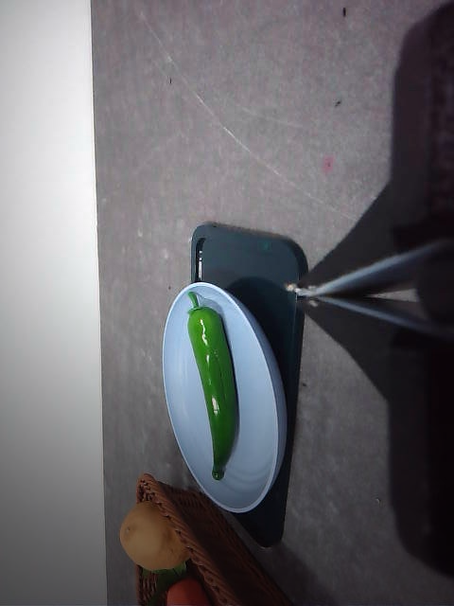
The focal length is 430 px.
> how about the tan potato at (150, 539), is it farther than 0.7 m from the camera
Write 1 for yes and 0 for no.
0
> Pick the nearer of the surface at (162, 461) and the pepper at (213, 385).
the pepper at (213, 385)
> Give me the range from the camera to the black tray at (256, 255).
approximately 0.350 m
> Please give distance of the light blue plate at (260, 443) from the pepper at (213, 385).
approximately 0.062 m
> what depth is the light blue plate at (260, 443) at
approximately 0.361 m
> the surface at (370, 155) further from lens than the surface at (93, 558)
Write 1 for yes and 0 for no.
0
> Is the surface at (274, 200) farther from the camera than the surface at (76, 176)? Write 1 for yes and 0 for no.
0
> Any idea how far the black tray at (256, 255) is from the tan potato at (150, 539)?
approximately 0.284 m
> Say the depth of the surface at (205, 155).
approximately 0.410 m
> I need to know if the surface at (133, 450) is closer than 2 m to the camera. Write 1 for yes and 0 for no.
1
